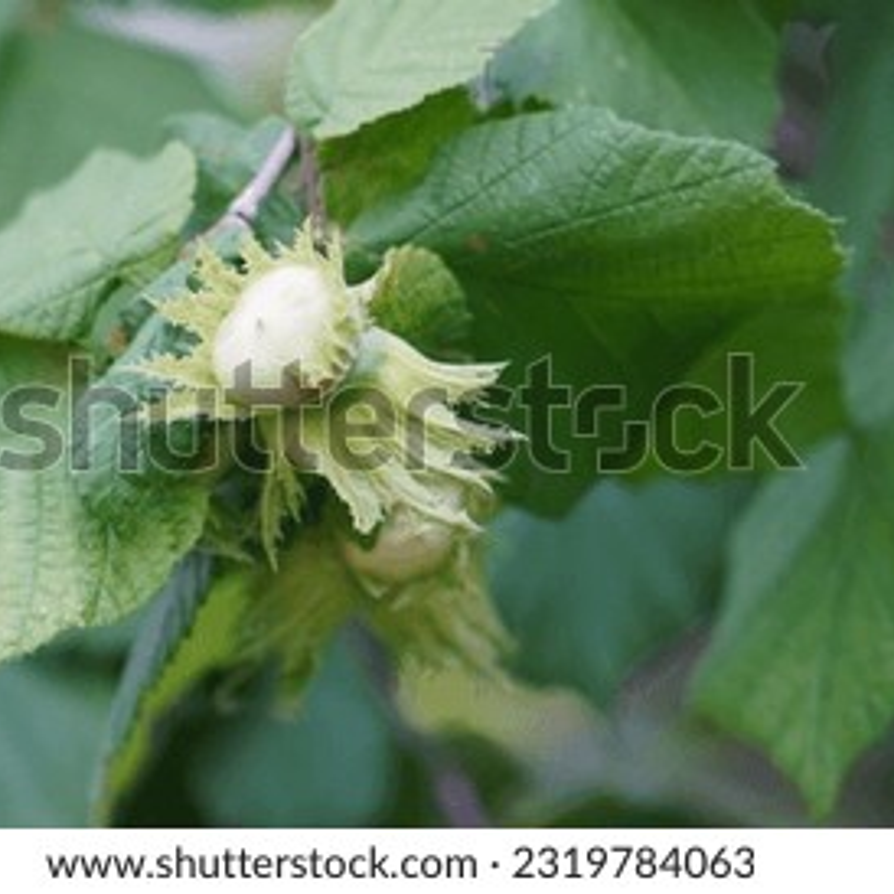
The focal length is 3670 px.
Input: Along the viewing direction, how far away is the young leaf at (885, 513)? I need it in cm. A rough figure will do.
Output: 52 cm.
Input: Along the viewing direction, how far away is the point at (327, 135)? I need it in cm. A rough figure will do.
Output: 46 cm.
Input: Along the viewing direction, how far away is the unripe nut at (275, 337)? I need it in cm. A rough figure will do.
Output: 42 cm.
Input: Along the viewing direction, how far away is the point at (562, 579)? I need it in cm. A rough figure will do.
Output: 64 cm.
